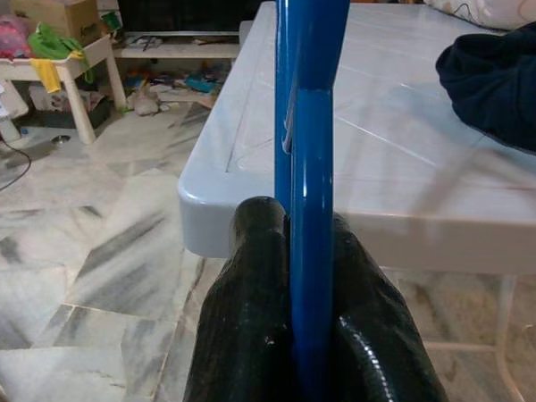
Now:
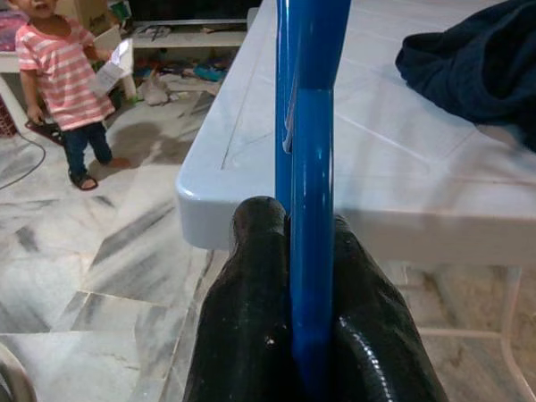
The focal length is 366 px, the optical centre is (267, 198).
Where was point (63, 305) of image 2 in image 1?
[46, 320]
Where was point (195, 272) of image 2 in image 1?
[184, 285]
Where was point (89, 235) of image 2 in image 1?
[75, 246]
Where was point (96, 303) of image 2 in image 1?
[81, 317]
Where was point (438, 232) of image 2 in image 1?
[454, 239]
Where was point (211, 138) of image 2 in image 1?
[213, 141]
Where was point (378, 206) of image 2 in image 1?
[392, 212]
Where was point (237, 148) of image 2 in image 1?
[241, 152]
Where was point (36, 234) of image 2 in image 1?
[19, 245]
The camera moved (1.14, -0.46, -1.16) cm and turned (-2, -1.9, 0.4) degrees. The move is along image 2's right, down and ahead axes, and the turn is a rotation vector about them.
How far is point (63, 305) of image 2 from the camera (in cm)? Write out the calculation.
Same point in image 1: (46, 320)
Lens distortion: small
Corrected for the turn = (46, 320) rotated by (2, 1.9, -0.4) degrees = (65, 305)
Parallax in x = 65 − 63 = 2 px, too small to triangulate
Depth ≈ 99.5 cm
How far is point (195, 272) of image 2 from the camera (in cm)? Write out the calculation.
Same point in image 1: (184, 285)
Lens distortion: small
Corrected for the turn = (184, 285) rotated by (2, 1.9, -0.4) degrees = (198, 272)
Parallax in x = 198 − 195 = 3 px, too small to triangulate
Depth ≈ 105.9 cm
